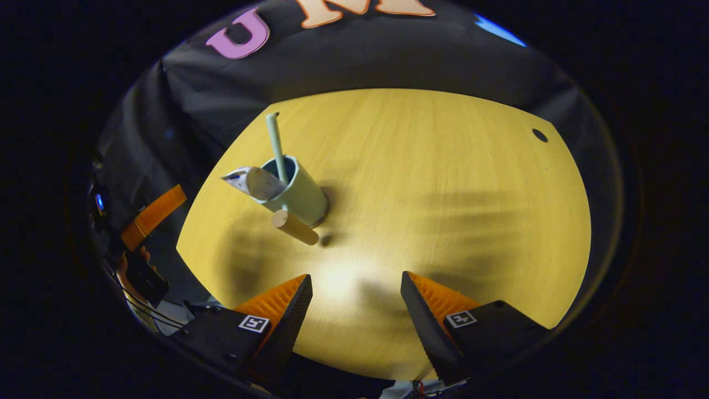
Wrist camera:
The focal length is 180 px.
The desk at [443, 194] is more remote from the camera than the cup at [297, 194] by 45 millimetres.
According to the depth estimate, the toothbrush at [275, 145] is 197 millimetres from the camera.
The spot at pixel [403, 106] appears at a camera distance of 371 millimetres.
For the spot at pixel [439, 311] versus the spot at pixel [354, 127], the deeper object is the spot at pixel [354, 127].
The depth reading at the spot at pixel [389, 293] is 203 millimetres.
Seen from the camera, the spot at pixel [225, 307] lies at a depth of 232 millimetres.
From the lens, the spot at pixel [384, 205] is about 264 millimetres away.
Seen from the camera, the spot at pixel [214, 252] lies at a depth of 299 millimetres.
